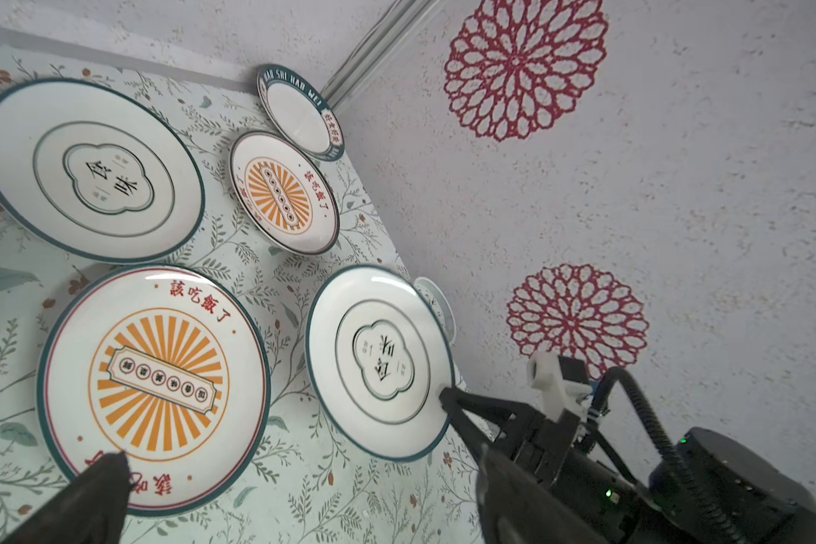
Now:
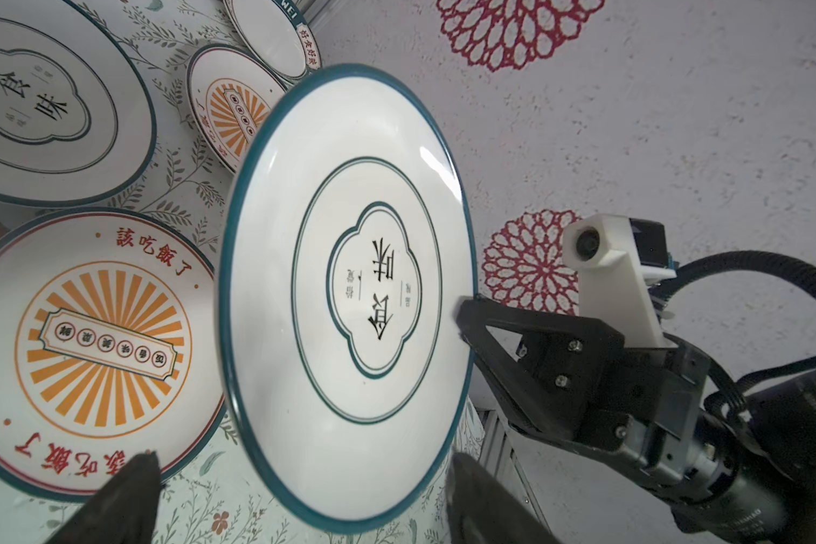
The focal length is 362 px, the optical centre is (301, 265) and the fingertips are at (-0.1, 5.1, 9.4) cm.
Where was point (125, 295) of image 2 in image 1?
[175, 337]
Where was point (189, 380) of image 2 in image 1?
[227, 416]
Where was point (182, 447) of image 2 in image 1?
[217, 477]
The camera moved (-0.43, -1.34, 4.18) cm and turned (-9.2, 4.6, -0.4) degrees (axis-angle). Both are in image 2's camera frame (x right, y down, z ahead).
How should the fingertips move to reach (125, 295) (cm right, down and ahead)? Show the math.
In image 1: (175, 337)
Lens distortion: small
With the camera's turn undone = (175, 337) rotated by (9.2, -4.6, 0.4) degrees = (144, 278)
Shift in x = 144 − 125 = 19 px
Pixels from centre = 144 − 301 = -157 px
Depth = (focal length × move right − pixels from centre × move ahead) / shift = (362 × (-0.43) − (-157) × 4.18) / 19 = (-155.66 − (-656.26)) / 19 = 500.6 / 19 = 26.3 cm
Right of the camera ≈ -12.7 cm
Down from the camera ≈ 2.0 cm
From the fingertips = (right, down, depth) − fingertips = (-12.7, 2.0, 26.3) − (-0.1, 5.1, 9.4) = (-12.6, -3.1, 16.9) cm
Between the fingers? no
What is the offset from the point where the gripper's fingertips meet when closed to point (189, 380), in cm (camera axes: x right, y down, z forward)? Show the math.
In image 1: (227, 416)
Lens distortion: small, but non-square pixels can throw off triangulation
Depth ≈ 28.1 cm
Right of the camera ≈ -8.6 cm
Down from the camera ≈ 8.3 cm
From the fingertips = (right, down, depth) − fingertips = (-8.6, 8.3, 28.1) − (-0.1, 5.1, 9.4) = (-8.5, 3.2, 18.7) cm
Between the fingers? no
